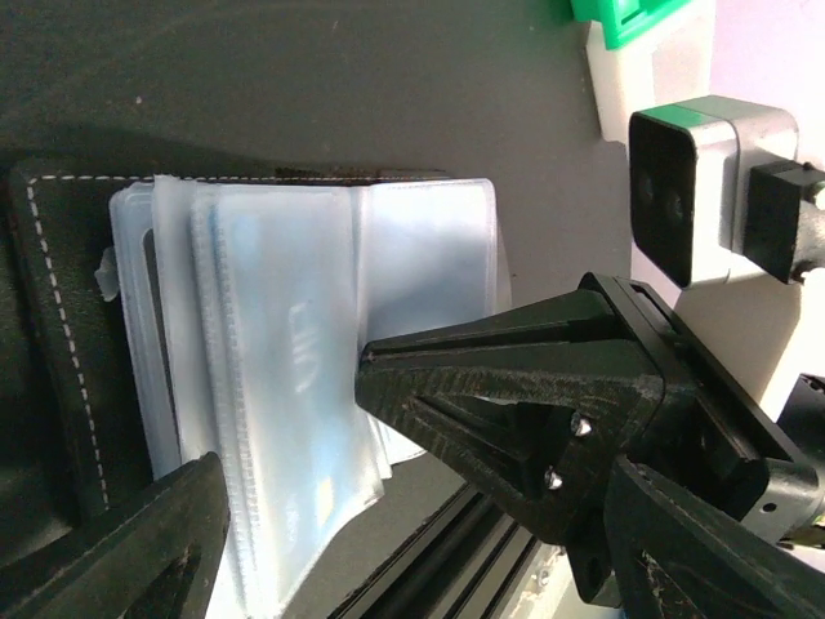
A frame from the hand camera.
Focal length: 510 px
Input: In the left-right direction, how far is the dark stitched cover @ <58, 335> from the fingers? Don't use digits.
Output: sixty-four millimetres left
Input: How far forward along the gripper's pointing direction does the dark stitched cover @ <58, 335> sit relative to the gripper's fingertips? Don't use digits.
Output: six millimetres
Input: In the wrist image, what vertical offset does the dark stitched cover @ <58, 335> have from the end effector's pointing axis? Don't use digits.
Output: twenty-nine millimetres up
